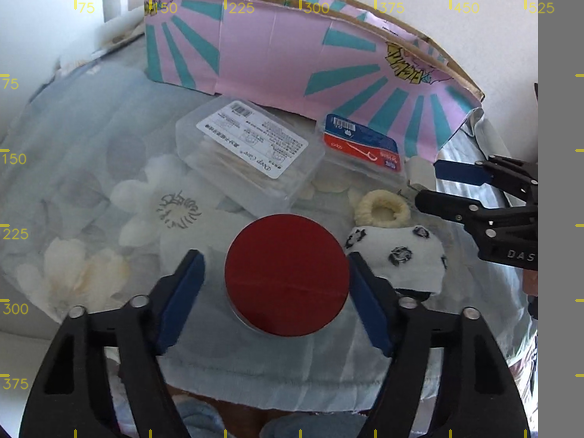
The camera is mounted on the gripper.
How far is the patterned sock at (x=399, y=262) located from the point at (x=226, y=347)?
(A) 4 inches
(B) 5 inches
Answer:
(A)
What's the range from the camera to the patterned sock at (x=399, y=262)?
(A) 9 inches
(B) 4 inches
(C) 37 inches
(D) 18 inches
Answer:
(B)
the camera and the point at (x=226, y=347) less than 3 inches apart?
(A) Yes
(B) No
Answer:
(B)
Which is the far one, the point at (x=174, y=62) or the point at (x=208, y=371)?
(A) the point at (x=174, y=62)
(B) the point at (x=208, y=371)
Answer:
(A)
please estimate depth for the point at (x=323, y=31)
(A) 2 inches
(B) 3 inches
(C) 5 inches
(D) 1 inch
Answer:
(C)
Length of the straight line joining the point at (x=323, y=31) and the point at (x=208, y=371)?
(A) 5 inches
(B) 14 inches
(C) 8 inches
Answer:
(C)
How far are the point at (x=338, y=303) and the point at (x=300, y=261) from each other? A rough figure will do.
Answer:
1 inch.
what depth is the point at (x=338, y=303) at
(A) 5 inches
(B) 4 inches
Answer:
(B)
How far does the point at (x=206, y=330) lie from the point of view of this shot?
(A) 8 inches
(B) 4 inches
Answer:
(B)
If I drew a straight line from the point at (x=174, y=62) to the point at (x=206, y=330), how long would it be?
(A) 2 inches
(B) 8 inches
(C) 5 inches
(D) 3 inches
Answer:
(B)
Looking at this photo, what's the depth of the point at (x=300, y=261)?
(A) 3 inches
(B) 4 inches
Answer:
(B)
